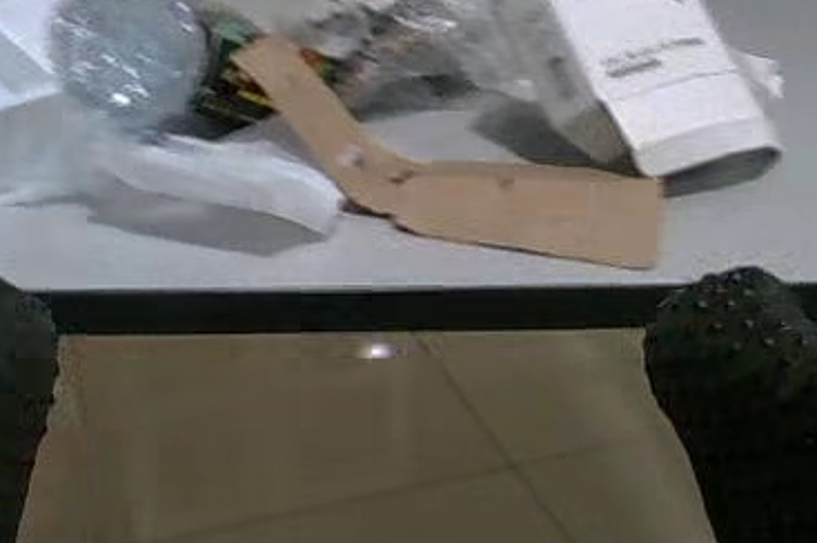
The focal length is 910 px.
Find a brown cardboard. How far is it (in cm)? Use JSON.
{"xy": [564, 212], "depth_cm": 29.8}
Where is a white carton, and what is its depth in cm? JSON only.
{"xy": [628, 67], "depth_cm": 32.9}
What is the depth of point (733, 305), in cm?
9.1
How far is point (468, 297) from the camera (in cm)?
27.8
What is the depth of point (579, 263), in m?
0.282
